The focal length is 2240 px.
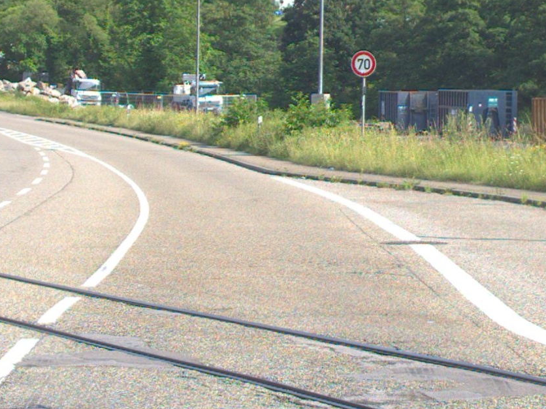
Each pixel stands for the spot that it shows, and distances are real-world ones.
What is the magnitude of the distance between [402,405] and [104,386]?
5.34ft

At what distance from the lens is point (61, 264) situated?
2164 centimetres

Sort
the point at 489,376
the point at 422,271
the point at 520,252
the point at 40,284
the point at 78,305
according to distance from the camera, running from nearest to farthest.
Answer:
the point at 489,376
the point at 78,305
the point at 40,284
the point at 422,271
the point at 520,252

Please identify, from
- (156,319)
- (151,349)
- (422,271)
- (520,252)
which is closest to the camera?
(151,349)

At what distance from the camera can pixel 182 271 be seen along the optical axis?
20.9m

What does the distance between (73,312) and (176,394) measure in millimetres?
4726

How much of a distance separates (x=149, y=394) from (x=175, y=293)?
6771 millimetres

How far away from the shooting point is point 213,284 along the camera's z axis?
1921cm

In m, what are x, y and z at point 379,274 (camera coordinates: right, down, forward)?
(0.98, 0.64, 20.44)

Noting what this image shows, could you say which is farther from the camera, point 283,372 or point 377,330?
point 377,330

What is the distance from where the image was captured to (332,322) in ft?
51.0

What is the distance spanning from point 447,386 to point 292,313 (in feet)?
14.4

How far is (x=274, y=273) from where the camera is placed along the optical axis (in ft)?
67.1

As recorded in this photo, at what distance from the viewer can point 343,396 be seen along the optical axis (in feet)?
38.0

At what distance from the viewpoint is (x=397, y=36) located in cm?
5212

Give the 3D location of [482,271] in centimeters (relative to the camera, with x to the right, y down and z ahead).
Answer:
(194, 62, 2076)

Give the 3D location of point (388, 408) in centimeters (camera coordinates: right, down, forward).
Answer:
(57, 101, 1111)

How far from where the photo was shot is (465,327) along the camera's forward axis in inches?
599

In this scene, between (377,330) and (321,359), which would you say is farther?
(377,330)

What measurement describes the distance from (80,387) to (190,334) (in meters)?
2.67

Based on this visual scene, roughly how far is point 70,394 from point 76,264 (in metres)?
10.2

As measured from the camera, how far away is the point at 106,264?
2165 centimetres

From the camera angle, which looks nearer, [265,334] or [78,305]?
[265,334]
